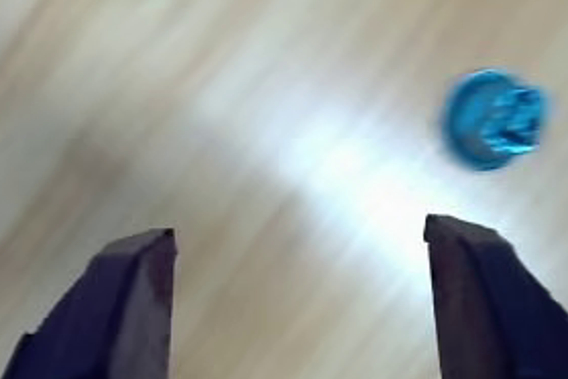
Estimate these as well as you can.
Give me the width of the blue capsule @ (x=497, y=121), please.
0.035 m.
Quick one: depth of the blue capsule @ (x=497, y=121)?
0.198 m.
